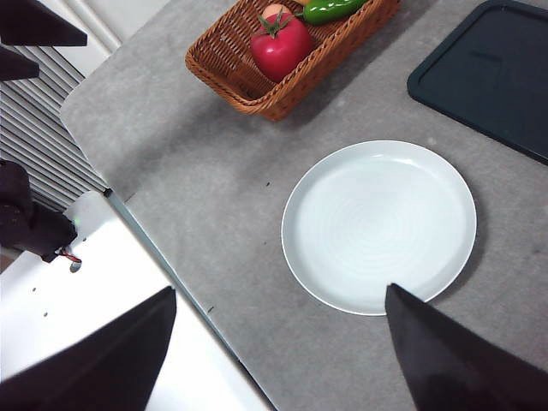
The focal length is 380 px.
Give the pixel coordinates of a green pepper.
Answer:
(333,9)

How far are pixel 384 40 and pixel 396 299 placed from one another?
46.6 cm

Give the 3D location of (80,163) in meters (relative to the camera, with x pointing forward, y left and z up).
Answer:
(1.545, 0.799, 0.165)

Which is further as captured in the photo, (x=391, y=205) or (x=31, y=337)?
(x=31, y=337)

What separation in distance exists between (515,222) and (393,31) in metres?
0.293

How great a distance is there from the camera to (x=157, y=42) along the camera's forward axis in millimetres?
701

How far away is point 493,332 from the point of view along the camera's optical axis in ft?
1.027

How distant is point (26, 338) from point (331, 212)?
0.416m

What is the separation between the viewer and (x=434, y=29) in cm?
47.8

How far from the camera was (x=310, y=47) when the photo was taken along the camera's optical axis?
479 mm

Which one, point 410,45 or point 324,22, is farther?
point 324,22

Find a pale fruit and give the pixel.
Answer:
(276, 11)

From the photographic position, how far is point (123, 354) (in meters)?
0.089

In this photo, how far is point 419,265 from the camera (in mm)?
355

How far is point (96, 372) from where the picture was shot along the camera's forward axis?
0.079 metres

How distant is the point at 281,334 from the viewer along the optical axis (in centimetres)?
37.5

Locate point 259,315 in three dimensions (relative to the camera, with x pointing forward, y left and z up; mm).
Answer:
(393, 22, -113)

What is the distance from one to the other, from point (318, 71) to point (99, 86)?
439mm

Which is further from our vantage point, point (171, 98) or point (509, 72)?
point (171, 98)
